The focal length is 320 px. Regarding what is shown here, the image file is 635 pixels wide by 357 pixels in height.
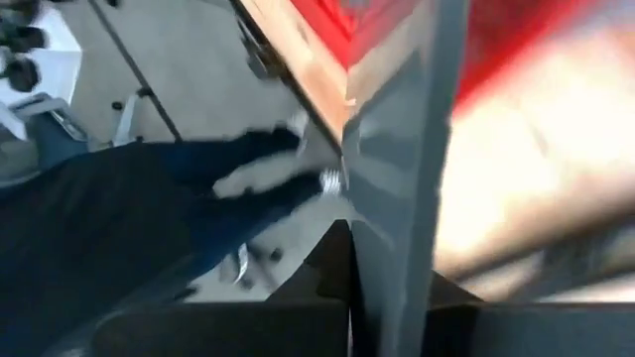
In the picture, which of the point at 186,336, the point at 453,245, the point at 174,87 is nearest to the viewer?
the point at 186,336

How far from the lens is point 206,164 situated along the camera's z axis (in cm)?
105.8

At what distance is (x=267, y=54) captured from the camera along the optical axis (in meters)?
0.500

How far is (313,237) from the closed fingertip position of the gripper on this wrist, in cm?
150.6

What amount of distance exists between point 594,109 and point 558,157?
2.30 inches

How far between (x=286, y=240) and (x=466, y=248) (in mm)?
1325

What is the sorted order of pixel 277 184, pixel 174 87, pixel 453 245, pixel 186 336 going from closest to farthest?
pixel 186 336
pixel 453 245
pixel 277 184
pixel 174 87

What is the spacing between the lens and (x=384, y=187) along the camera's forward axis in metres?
0.065

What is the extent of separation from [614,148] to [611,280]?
0.156 m

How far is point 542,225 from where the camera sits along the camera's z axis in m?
0.387

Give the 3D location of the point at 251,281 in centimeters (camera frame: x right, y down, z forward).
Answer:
(-42.3, 59.7, 186.5)

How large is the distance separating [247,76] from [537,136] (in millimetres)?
1398

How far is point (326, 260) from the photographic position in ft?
0.247

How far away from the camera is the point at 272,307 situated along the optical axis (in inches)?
1.38

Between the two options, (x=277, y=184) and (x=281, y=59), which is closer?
(x=281, y=59)

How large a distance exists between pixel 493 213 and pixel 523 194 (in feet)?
0.143

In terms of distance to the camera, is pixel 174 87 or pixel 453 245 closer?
pixel 453 245

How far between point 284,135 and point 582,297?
1.121m

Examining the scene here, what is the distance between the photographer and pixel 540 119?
1.163ft

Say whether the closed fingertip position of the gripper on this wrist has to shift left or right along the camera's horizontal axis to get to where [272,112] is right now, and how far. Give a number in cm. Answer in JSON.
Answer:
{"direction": "left", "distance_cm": 25.5}

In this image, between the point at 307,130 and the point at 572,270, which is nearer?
the point at 572,270

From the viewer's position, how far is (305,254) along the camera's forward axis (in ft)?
5.416

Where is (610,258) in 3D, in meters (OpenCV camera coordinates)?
(0.323, 0.090, 0.357)

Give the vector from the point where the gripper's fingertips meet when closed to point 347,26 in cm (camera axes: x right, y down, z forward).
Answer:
(0.7, -13.3, 13.0)

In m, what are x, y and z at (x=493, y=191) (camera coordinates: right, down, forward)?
(0.217, 0.017, 0.407)

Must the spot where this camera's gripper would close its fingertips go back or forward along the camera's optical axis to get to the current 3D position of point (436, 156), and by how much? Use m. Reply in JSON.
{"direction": "back", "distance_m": 0.062}

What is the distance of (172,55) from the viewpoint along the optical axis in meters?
1.796
